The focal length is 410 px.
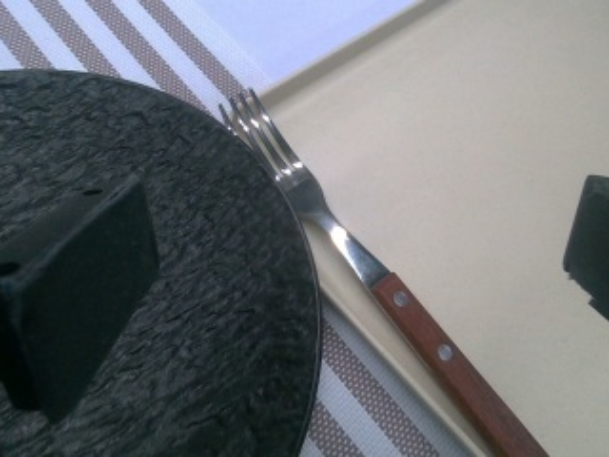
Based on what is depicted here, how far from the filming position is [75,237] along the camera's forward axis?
66 millimetres

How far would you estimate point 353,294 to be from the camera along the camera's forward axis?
17.4 centimetres

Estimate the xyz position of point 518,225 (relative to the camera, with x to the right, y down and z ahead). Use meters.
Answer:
(0.107, -0.001, 0.198)

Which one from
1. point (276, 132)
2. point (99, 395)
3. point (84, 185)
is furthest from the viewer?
point (276, 132)

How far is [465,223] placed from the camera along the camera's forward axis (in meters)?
0.195

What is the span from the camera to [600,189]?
0.244 feet

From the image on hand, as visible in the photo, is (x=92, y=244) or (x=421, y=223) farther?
(x=421, y=223)

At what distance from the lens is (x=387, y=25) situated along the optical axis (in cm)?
23.8

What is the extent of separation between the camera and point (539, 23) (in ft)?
0.866

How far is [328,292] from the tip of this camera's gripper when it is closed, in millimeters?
67

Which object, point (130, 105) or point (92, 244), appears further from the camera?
point (130, 105)

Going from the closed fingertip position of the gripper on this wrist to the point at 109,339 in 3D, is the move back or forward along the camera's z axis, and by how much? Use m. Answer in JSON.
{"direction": "back", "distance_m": 0.032}

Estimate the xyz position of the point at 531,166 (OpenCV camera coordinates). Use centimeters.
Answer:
(12.3, -3.4, 21.5)

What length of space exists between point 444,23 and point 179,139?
182mm

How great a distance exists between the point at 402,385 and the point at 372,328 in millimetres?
26

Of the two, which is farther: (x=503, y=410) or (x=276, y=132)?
(x=276, y=132)

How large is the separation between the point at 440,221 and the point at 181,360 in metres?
0.128

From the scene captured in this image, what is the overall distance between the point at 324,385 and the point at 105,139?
135 mm

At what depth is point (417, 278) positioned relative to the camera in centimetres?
18.1

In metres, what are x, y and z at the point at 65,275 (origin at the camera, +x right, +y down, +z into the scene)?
(-0.035, 0.007, 0.064)

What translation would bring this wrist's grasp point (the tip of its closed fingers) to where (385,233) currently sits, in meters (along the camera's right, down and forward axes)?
(0.025, 0.007, 0.081)

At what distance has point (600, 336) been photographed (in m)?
0.179

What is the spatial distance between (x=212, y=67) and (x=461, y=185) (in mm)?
143

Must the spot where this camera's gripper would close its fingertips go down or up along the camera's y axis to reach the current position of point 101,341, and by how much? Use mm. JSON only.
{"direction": "down", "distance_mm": 24}

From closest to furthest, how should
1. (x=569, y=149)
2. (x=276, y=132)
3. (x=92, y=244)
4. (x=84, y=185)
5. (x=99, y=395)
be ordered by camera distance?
(x=92, y=244) → (x=99, y=395) → (x=84, y=185) → (x=276, y=132) → (x=569, y=149)

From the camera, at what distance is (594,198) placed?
76 mm
